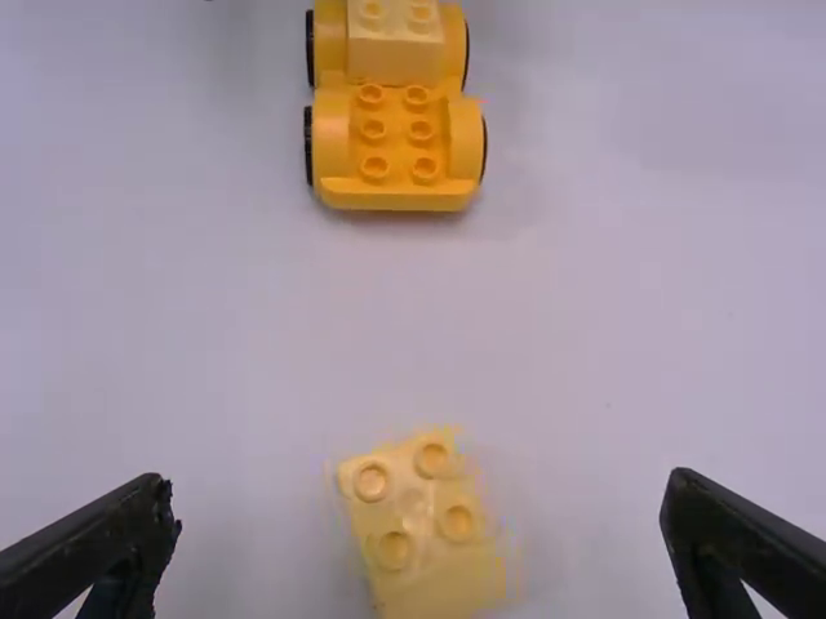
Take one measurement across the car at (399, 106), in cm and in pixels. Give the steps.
Real size: about 5.6 cm
Edge pixels: (307, 106), (480, 106)
Size in the image = 480 - 307 = 173 px
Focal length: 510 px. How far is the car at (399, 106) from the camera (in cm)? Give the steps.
Depth = focal length * real size / size in the image = 510 * 5.6 / 173 = 16.5 cm
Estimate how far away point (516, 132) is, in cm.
20.7
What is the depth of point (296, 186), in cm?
18.3
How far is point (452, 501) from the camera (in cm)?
12.8
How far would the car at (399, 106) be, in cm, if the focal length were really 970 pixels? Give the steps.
Depth = focal length * real size / size in the image = 970 * 5.6 / 173 = 31.4 cm
